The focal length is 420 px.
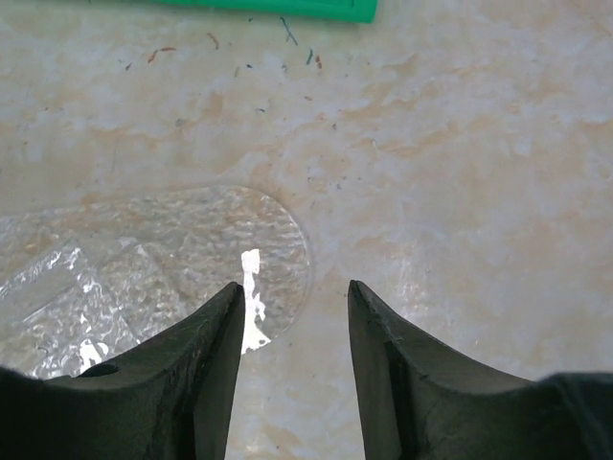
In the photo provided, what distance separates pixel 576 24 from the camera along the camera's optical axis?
298 millimetres

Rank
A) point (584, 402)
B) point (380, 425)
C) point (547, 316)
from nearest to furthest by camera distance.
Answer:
point (584, 402) < point (380, 425) < point (547, 316)

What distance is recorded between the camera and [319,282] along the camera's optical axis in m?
0.288

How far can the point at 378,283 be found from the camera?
0.287 m

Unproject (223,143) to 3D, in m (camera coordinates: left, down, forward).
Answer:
(0.059, -0.062, 0.297)

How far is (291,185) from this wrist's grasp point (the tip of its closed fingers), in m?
0.154

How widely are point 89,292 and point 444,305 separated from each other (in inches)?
9.78

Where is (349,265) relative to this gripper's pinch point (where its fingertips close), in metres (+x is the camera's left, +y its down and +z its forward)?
(-0.033, 0.003, 0.140)

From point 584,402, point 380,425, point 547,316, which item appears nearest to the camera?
point 584,402

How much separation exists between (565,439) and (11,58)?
15.37 inches

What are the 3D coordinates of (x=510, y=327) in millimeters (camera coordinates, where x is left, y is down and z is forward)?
(-140, 67, 283)

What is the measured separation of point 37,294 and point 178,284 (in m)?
0.101

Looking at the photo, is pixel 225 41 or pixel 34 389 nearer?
pixel 34 389

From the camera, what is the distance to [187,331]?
0.096 metres

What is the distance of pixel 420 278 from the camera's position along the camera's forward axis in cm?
28.7

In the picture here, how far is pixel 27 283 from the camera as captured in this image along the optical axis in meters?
0.291

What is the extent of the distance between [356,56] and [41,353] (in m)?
0.307

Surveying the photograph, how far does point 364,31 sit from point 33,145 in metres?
0.255

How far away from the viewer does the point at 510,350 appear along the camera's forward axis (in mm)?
282

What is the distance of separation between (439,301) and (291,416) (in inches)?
5.06

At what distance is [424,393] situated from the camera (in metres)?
0.060

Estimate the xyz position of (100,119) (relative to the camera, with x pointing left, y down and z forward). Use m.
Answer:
(0.150, -0.080, 0.300)

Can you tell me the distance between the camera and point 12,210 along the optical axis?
296 mm

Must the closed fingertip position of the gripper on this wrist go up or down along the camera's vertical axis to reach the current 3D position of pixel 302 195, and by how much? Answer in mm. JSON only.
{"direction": "up", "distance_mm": 46}

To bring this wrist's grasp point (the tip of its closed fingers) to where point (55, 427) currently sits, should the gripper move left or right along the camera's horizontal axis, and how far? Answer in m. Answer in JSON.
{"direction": "left", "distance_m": 0.021}

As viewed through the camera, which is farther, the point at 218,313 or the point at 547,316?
the point at 547,316

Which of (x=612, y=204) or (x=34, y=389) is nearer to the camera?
(x=34, y=389)
